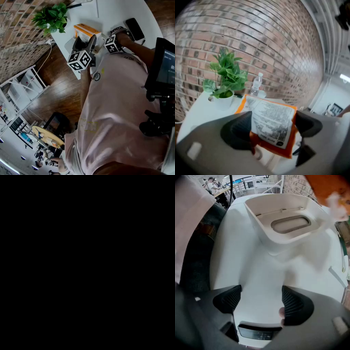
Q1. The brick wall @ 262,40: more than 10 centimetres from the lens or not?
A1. Yes.

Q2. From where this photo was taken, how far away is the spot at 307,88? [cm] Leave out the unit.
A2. 96.1

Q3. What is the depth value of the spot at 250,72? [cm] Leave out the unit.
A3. 37.6

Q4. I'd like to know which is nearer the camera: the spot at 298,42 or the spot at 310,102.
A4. spot at 298,42

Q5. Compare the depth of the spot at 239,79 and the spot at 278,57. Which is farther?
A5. spot at 278,57

